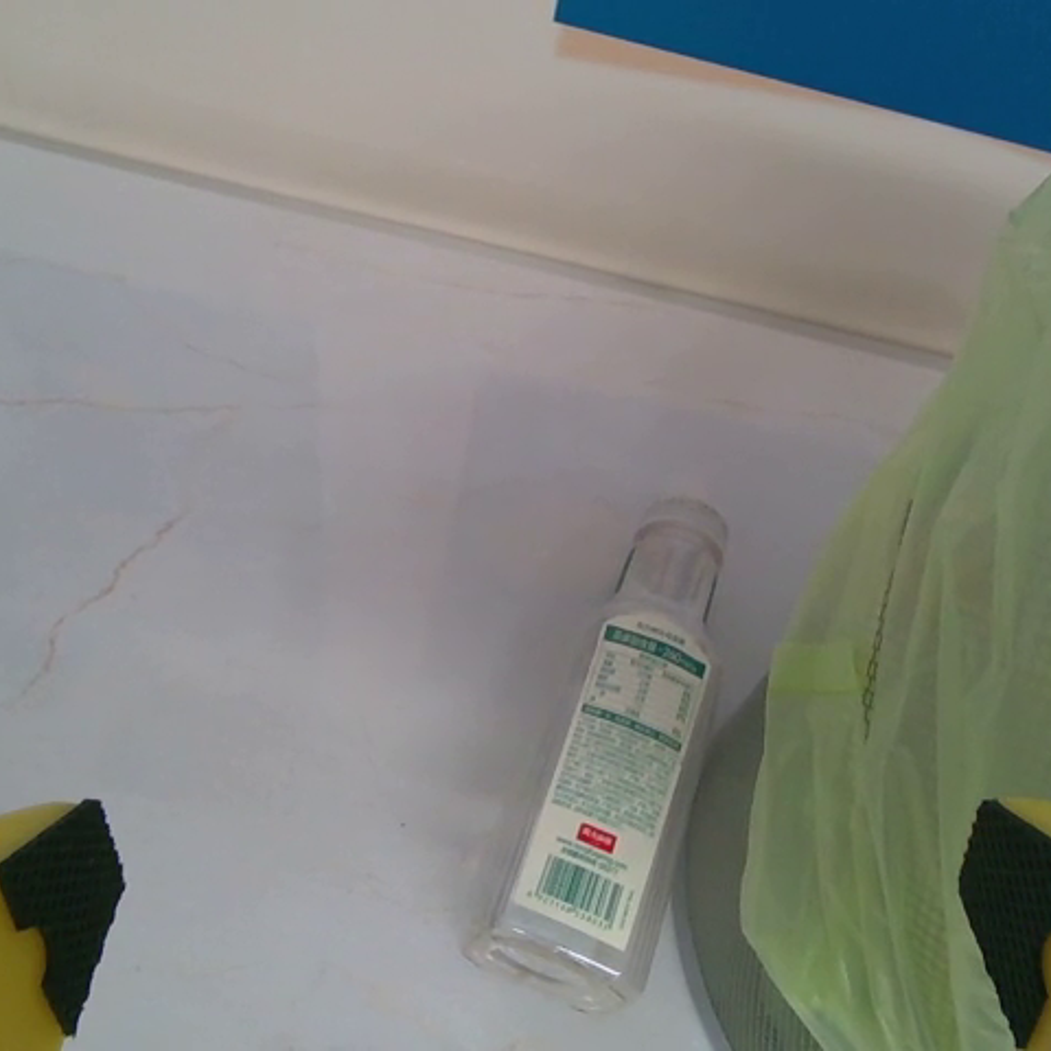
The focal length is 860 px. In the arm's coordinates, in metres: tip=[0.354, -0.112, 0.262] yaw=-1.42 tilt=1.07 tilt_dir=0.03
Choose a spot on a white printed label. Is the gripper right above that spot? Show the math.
White printed label: pixel (585, 874)
Where the gripper would land: (382, 1032)
Error right in the picture: about 0.056 m
Error up in the picture: about 0.039 m
Picture right, in the arm's axes = (cos(yaw), sin(yaw)) = (cos(-1.42), sin(-1.42)) = (0.150, -0.989)
Picture up, in the arm's axes = (-sin(yaw), cos(yaw)) = (0.989, 0.150)
Move = error right * picture right + error up * picture up = 0.056 * (0.150, -0.989) + 0.039 * (0.989, 0.150) = (0.047, -0.050) m
Goal = tip + move = (0.354, -0.112) + (0.047, -0.050) = (0.401, -0.162) m
Distance to move = sqrt(0.047^2 + (-0.050)^2) = 0.069 m
Lined up (within 0.02 m)? 0.069 >= 0.02, so no
